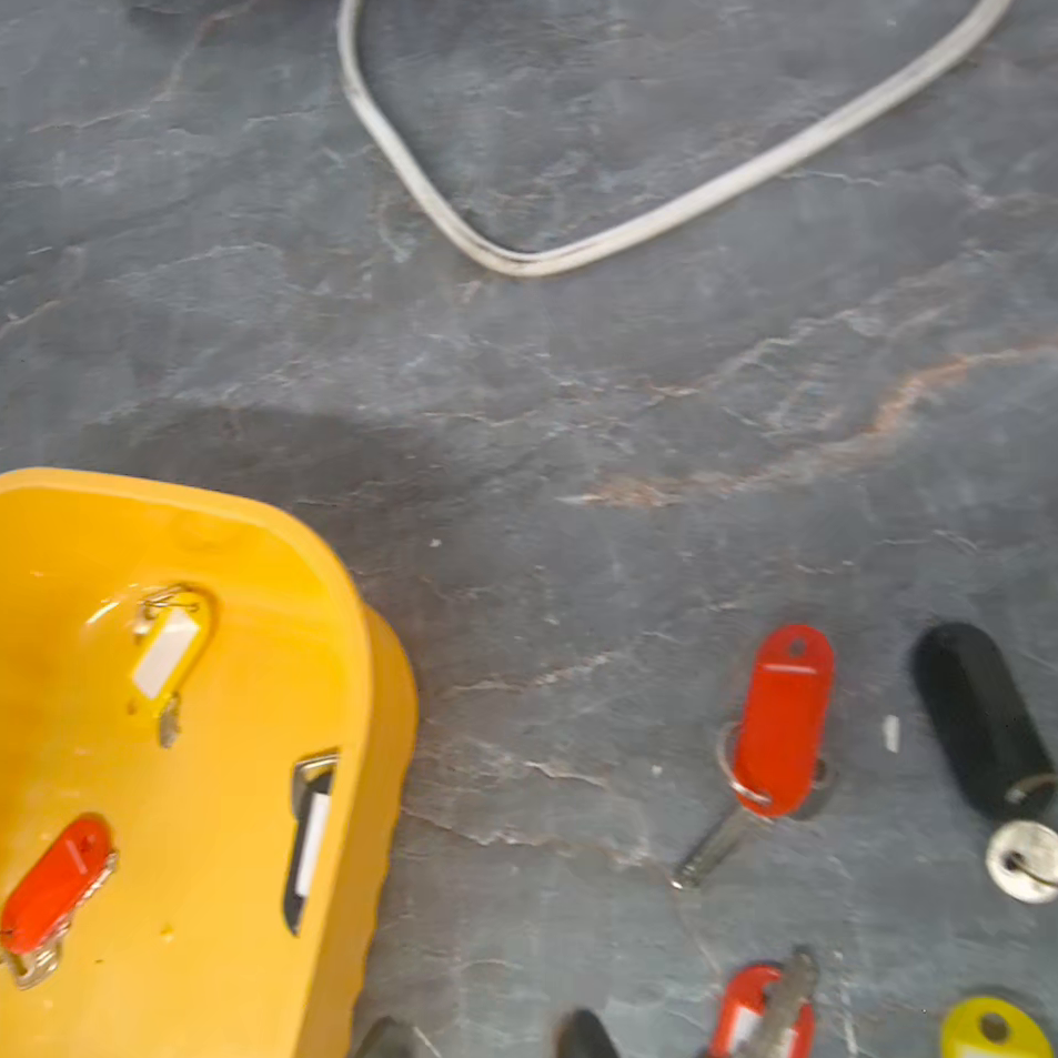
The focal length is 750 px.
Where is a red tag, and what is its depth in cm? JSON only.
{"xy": [797, 667], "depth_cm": 20.0}
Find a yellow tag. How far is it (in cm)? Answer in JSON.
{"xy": [997, 1056], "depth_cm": 17.5}
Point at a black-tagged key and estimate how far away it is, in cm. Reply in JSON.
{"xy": [997, 755], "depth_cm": 18.8}
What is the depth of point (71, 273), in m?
0.33
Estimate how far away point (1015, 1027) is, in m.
0.18
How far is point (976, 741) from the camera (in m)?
0.19
